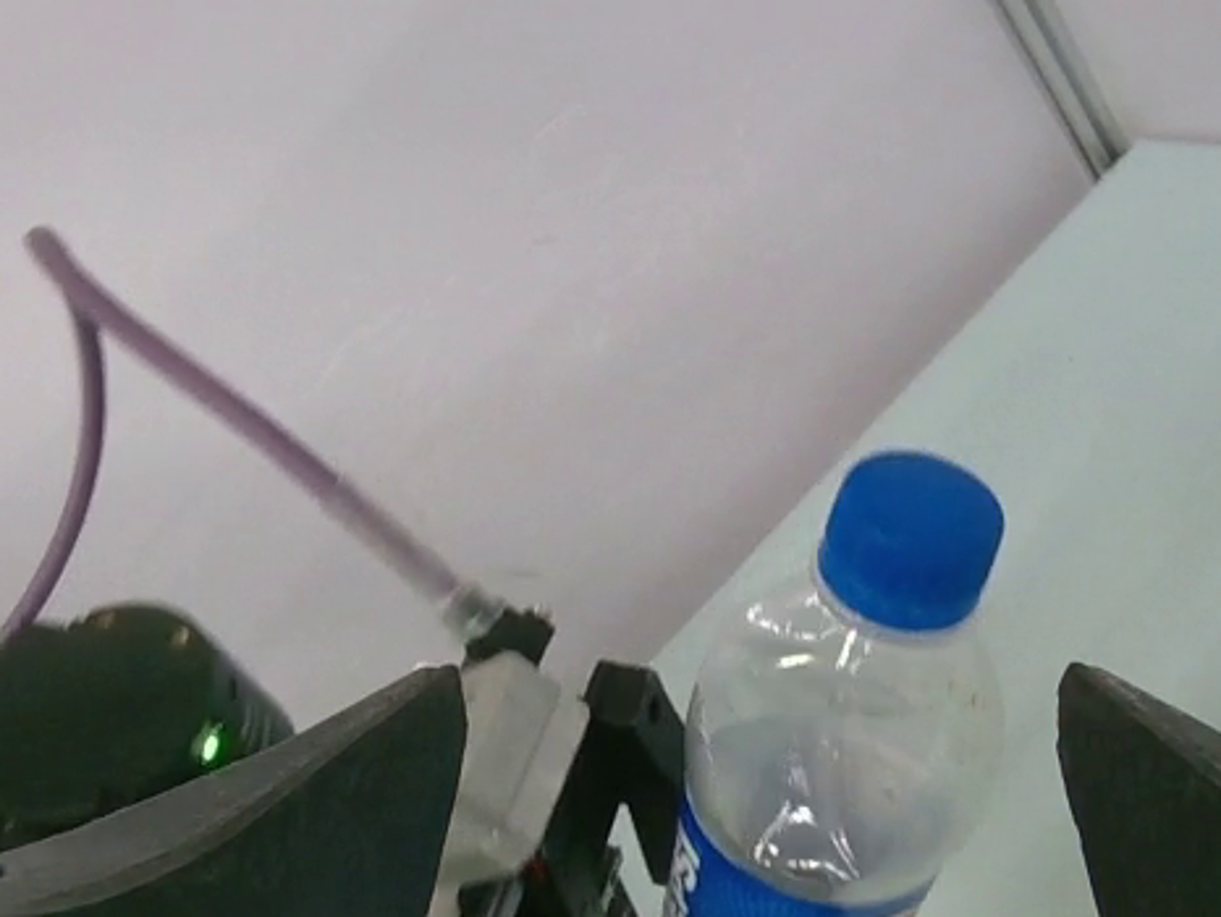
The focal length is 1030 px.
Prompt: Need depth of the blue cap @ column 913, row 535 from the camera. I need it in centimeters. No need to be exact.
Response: About 17cm

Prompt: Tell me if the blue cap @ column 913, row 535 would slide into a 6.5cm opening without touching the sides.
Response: Yes

